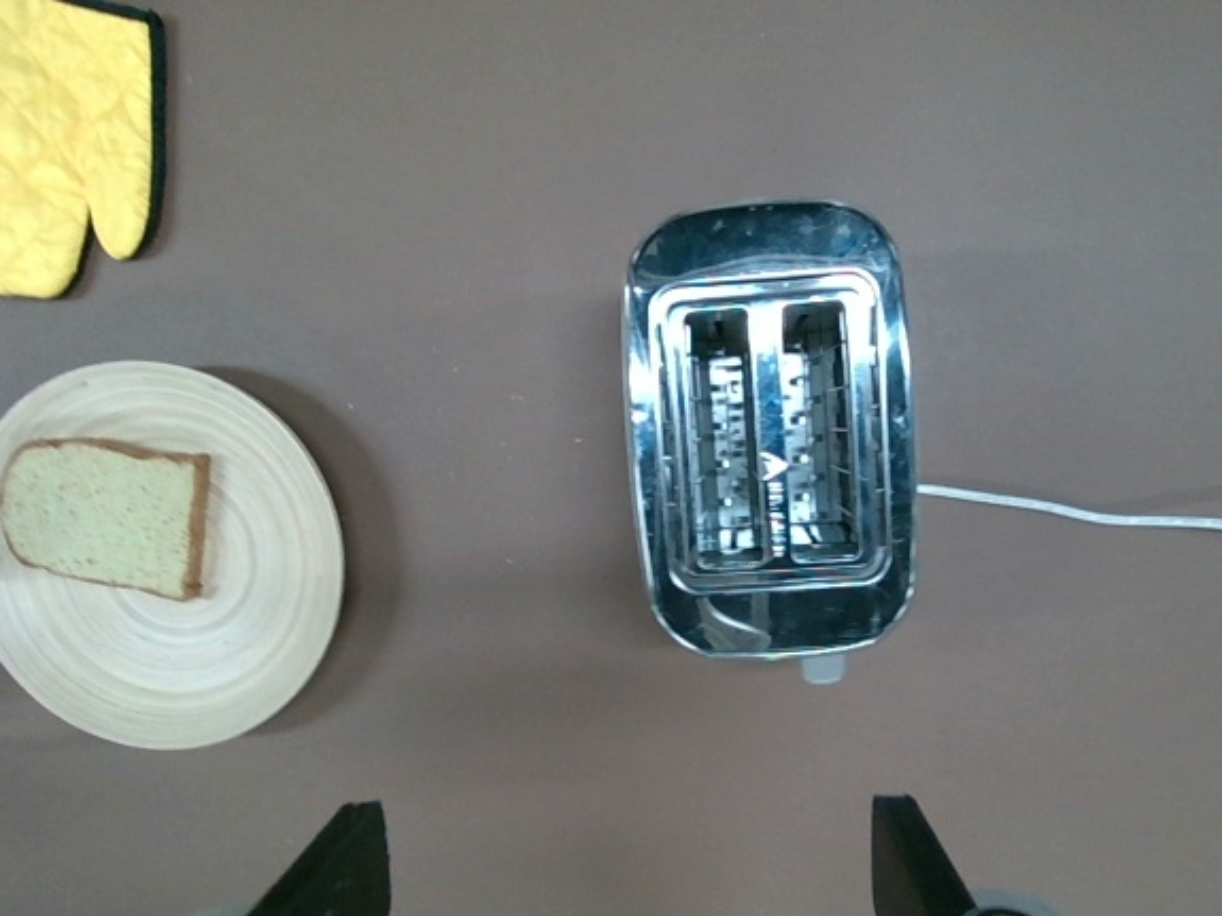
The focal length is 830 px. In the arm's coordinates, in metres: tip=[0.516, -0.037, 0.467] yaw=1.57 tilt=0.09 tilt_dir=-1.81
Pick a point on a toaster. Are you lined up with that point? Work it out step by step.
Toaster: pixel (770, 426)
Where the gripper would land: (708, 571)
Gap right in the image ≈ 0.035 m
Gap up in the image ≈ 0.079 m
Image right, in the arm's axes = (cos(yaw), sin(yaw)) = (cos(1.57), sin(1.57)) = (0.001, 1.000)
Image up, in the arm's axes = (-sin(yaw), cos(yaw)) = (-1.000, 0.001)
Move = gap right × image right + gap up × image up = 0.035 × (0.001, 1.000) + 0.079 × (-1.000, 0.001) = (-0.079, 0.035) m
New position = tip + move = (0.516, -0.037) + (-0.079, 0.035) = (0.437, -0.002) m
Length of the move = √((-0.079)² + 0.035²) = 0.086 m
Lined up (within 0.02 m)? 0.086 ≥ 0.02, so no
